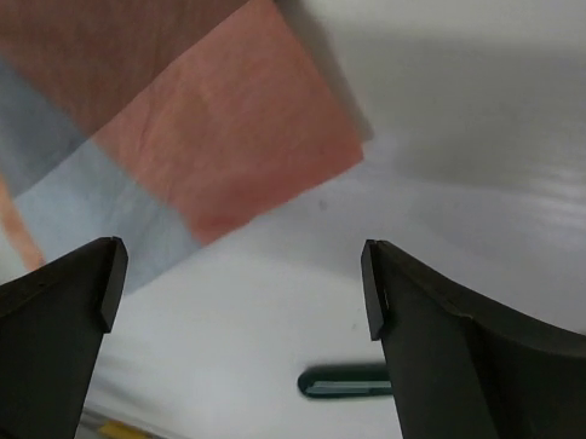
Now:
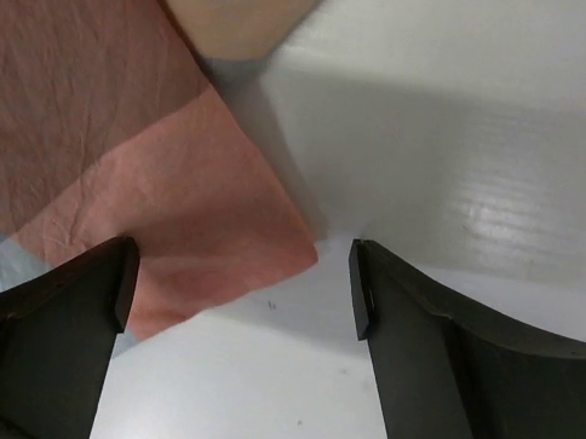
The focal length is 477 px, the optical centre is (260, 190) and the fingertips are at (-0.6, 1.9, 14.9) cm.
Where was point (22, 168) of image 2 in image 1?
[103, 73]
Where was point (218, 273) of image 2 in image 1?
[272, 176]
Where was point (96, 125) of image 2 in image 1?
[165, 31]
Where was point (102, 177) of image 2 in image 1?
[169, 83]
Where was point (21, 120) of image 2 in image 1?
[103, 26]
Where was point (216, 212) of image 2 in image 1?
[269, 115]
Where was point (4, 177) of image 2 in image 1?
[87, 80]
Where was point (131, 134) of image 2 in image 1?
[194, 40]
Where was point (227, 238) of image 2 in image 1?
[279, 141]
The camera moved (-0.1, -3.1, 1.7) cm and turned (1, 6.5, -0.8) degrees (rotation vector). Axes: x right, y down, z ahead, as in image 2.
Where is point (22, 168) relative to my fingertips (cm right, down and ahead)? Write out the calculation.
Same point in image 1: (103, 73)
Lens distortion: small
With the camera's turn undone = (103, 73) rotated by (-1, -6.5, 0.8) degrees = (43, 74)
Shift in y = 74 - 168 = -94 px
Pixels from centre = 74 - 190 = -116 px
Depth = (focal length · move down - pixels from centre · move ahead) / shift = (477 · (-3.1) - (-116) · 1.7) / (-94) = (-1478.7 - (-197.2)) / (-94) = -1281.5 / (-94) = 13.6 cm
Right of the camera = (x - centre x) · depth / focal length = (22 - 260) · 13.6 / 477 = -6.8 cm
Down from the camera = (y - centre y) · depth / focal length = (168 - 190) · 13.6 / 477 = -0.6 cm
From the fingertips = (right, down, depth) - fingertips = (-6.8, -0.6, 13.6) - (-0.6, 1.9, 14.9) = (-6.2, -2.5, -1.3) cm
Would the fingertips close on that exact spot? no
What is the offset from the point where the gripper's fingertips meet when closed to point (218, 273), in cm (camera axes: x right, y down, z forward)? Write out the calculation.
Same point in image 1: (272, 176)
Lens distortion: small
With the camera's turn undone = (272, 176) rotated by (-1, -6.5, 0.8) degrees = (218, 184)
Shift in y = 184 - 273 = -89 px
Pixels from centre = 184 - 190 = -6 px
Depth = (focal length · move down - pixels from centre · move ahead) / shift = (477 · (-3.1) - (-6) · 1.7) / (-89) = (-1478.7 - (-10.2)) / (-89) = -1468.5 / (-89) = 16.5 cm
Right of the camera = (x - centre x) · depth / focal length = (218 - 260) · 16.5 / 477 = -1.5 cm
Down from the camera = (y - centre y) · depth / focal length = (273 - 190) · 16.5 / 477 = 2.9 cm
From the fingertips = (right, down, depth) - fingertips = (-1.5, 2.9, 16.5) - (-0.6, 1.9, 14.9) = (-0.9, 1.0, 1.6) cm
Would the fingertips close on that exact spot? no
